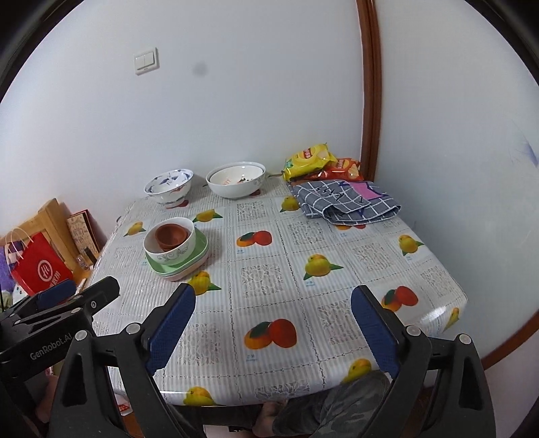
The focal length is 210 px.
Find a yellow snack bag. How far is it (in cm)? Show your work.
Pixel: (313, 158)
Edges: (283, 172), (329, 151)
Span in pixels = √((329 − 283)² + (172 − 151)²) = 51 px
Real span ≈ 16.6 cm
Depth = focal length × real span / span in pixels = 210 × 16.6 / 51 = 68.4 cm
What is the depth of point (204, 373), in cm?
24.6
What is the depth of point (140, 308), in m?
0.332
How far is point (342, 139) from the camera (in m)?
0.741
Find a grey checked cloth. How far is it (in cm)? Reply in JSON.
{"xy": [343, 202], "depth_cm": 53.7}
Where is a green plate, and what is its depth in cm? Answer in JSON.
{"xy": [201, 247], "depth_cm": 41.7}
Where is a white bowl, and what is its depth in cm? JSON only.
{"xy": [175, 190], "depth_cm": 56.9}
